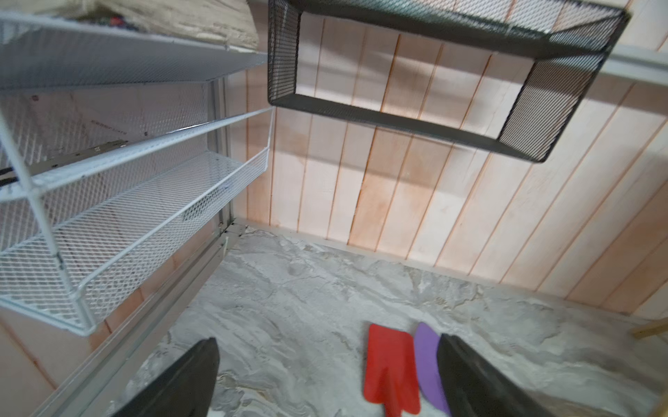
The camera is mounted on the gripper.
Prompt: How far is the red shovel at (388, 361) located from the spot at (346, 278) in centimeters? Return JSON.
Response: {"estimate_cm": 14}

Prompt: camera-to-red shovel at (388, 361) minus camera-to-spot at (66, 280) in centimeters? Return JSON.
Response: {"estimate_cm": 15}

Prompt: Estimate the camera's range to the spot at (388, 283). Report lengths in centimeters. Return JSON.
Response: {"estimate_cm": 43}

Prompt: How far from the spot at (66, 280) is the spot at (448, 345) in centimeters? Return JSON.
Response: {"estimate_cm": 24}

